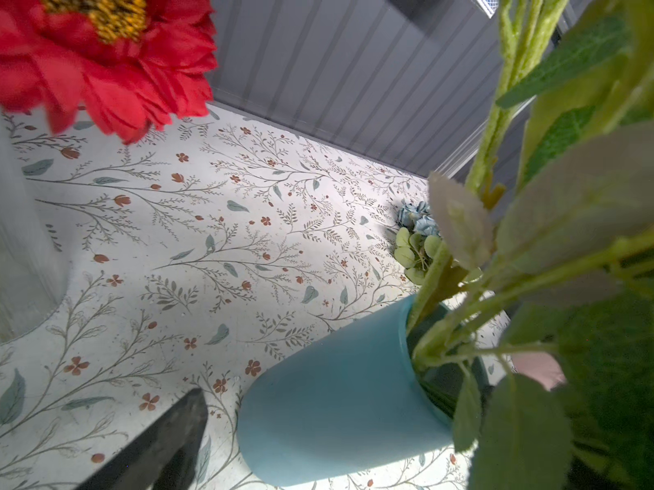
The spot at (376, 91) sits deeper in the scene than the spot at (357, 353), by 0.462 m.
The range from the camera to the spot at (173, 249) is 0.329 m.
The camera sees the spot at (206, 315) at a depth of 0.308 m.
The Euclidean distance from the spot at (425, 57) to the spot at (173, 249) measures 0.602 m.
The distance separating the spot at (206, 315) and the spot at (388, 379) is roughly 0.238 m.
